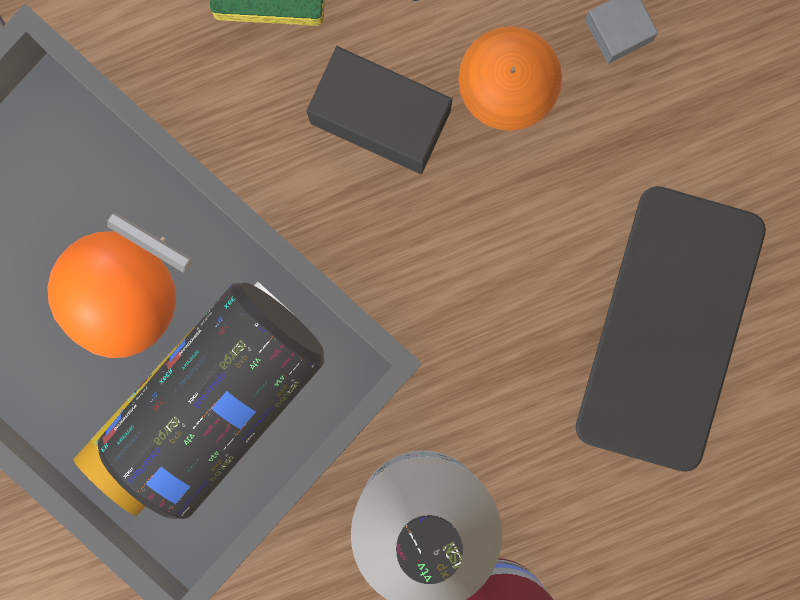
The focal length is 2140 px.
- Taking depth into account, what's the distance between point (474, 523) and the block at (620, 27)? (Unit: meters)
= 0.35
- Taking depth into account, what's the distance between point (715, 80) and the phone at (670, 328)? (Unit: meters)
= 0.15
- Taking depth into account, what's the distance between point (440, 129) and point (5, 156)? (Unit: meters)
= 0.26
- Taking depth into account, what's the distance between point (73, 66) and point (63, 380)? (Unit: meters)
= 0.19
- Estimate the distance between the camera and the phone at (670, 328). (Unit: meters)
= 1.25
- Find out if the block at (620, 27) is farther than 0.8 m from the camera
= Yes.
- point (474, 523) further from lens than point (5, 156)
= No.
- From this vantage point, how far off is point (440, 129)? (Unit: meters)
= 1.24
